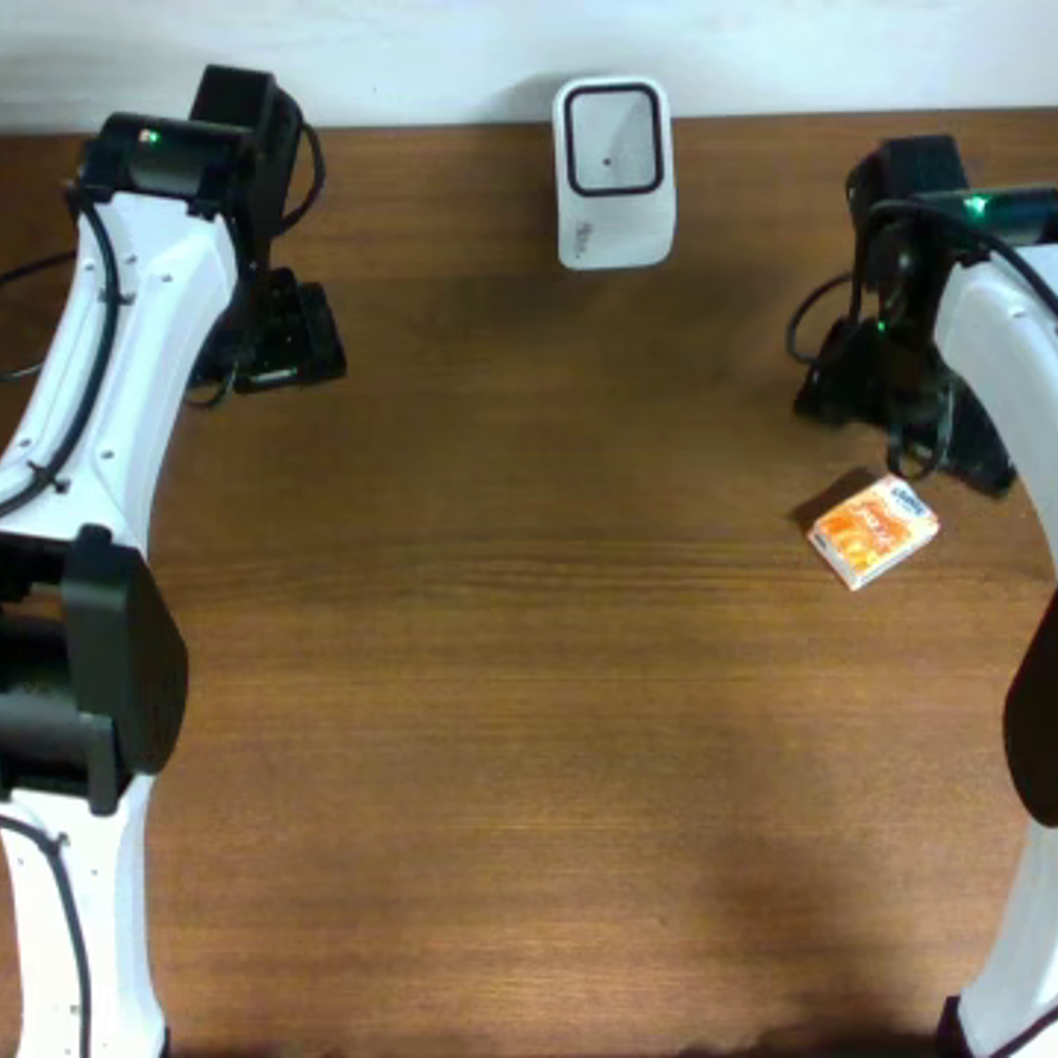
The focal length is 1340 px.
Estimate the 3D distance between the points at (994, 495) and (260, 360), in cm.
44.3
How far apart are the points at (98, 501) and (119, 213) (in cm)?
15.2
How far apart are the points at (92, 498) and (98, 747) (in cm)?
10.7
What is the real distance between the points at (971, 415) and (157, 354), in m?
0.478
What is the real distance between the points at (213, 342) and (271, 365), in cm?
5.2
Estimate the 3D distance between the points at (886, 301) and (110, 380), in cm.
37.3
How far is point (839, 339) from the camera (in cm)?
84.8
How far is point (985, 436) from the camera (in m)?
0.785
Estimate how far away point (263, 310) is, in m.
0.749
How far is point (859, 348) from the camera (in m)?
0.821
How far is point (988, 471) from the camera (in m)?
0.799
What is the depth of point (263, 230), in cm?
66.2
